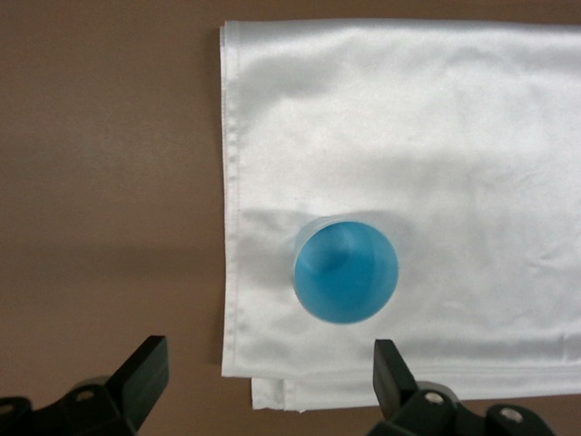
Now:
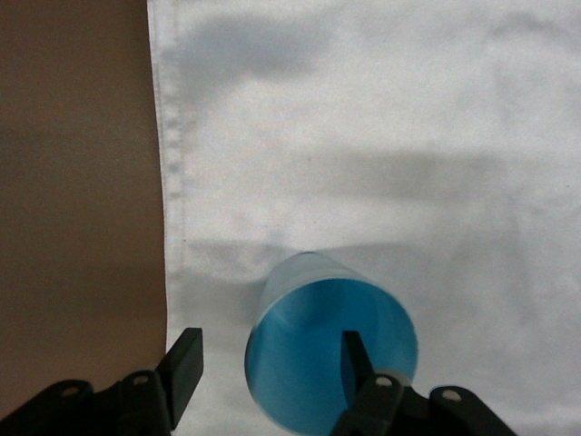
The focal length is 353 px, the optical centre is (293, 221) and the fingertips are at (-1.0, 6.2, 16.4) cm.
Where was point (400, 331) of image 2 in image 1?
[388, 266]
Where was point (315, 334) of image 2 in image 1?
[331, 276]
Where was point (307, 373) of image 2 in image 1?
[328, 295]
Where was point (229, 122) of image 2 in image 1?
[270, 127]
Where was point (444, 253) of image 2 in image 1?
[422, 217]
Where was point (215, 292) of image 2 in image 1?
[260, 246]
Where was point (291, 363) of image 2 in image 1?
[317, 289]
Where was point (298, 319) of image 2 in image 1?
[319, 265]
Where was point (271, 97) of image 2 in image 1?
[298, 109]
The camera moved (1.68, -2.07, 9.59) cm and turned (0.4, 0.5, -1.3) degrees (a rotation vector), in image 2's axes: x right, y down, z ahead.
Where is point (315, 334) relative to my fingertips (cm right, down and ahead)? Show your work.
In image 1: (331, 276)
Lens distortion: small
With the camera's turn undone = (331, 276) rotated by (-0.4, -0.5, 1.3) degrees = (327, 279)
Parallax in y = 279 − 334 = -55 px
Pixels from centre = 279 − 221 = 58 px
Depth = (focal length × move down − pixels from centre × move ahead) / parallax = (353 × (-2.07) − 58 × 9.59) / (-55) = (-730.71 − 556.22) / (-55) = -1286.93 / (-55) = 23.4 cm
Right of the camera = (x − centre x) × depth / focal length = (315 − 293) × 23.4 / 353 = 1.5 cm
Down from the camera = (y − centre y) × depth / focal length = (334 − 221) × 23.4 / 353 = 7.5 cm
Offset = (right, down, depth) − fingertips = (1.5, 7.5, 23.4) − (-1.0, 6.2, 16.4) = (2.5, 1.3, 7.0) cm
Between the fingers? no
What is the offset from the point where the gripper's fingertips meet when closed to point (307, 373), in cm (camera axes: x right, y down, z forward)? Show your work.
In image 1: (328, 295)
Lens distortion: small
With the camera's turn undone = (328, 295) rotated by (-0.4, -0.5, 1.3) degrees = (323, 298)
Parallax in y = 298 − 373 = -75 px
Pixels from centre = 298 − 221 = 77 px
Depth = (focal length × move down − pixels from centre × move ahead) / parallax = (353 × (-2.07) − 77 × 9.59) / (-75) = (-730.71 − 738.43) / (-75) = -1469.14 / (-75) = 19.6 cm
Right of the camera = (x − centre x) × depth / focal length = (307 − 293) × 19.6 / 353 = 0.8 cm
Down from the camera = (y − centre y) × depth / focal length = (373 − 221) × 19.6 / 353 = 8.4 cm
Offset = (right, down, depth) − fingertips = (0.8, 8.4, 19.6) − (-1.0, 6.2, 16.4) = (1.8, 2.2, 3.2) cm
Between the fingers? no
